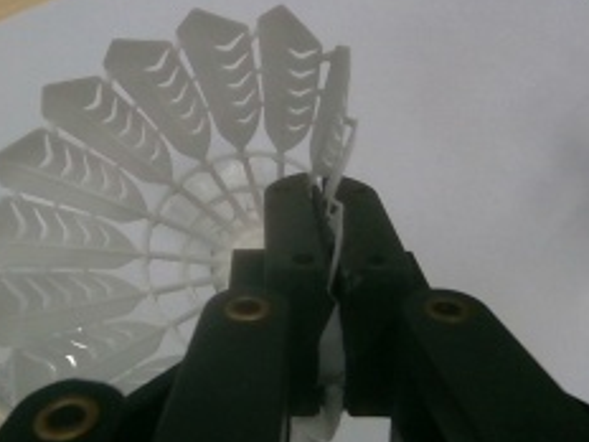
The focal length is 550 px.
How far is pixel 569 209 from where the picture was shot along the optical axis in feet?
1.486

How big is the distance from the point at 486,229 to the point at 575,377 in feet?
0.386

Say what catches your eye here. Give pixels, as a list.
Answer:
- shuttlecock [168,176]

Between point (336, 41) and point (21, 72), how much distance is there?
0.240 m

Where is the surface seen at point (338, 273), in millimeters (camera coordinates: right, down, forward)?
(7, 8, 87)

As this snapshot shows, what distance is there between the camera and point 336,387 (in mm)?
84

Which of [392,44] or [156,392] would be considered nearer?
[156,392]

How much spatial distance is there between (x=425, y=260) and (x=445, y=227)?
0.033 meters

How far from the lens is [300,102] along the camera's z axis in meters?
0.154

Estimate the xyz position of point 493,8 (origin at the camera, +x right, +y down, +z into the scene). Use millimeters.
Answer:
(182, -195, 505)

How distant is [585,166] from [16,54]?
45.4cm

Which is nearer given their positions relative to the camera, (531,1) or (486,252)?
(486,252)

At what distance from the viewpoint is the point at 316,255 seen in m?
0.087

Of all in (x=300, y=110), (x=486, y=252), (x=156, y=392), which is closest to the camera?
(x=156, y=392)

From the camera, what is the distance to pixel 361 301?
0.262ft

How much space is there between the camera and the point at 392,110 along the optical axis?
43.7 centimetres

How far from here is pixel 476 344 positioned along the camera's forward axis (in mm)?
67

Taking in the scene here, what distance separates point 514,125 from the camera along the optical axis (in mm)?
466
